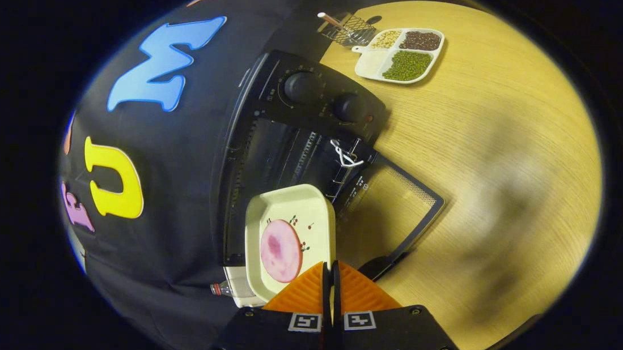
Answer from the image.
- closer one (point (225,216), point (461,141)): point (461,141)
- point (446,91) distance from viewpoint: 15.6 cm
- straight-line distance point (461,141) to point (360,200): 15.3 cm
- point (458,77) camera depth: 13.9 cm
